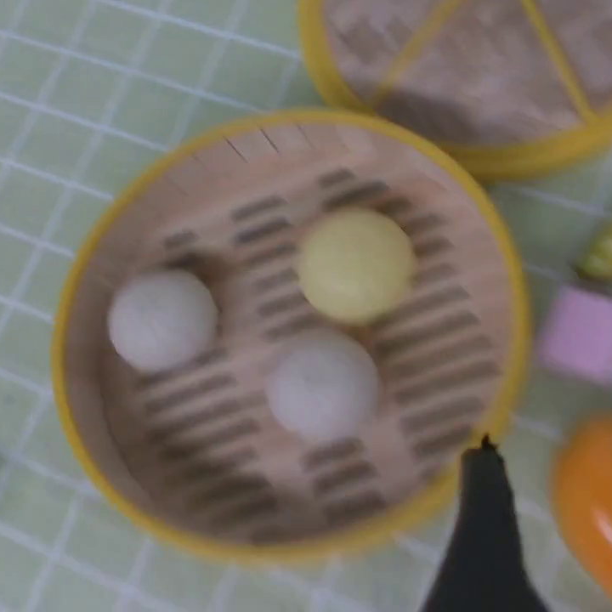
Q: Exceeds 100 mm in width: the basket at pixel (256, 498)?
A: yes
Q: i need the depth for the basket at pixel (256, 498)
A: about 15.0 in
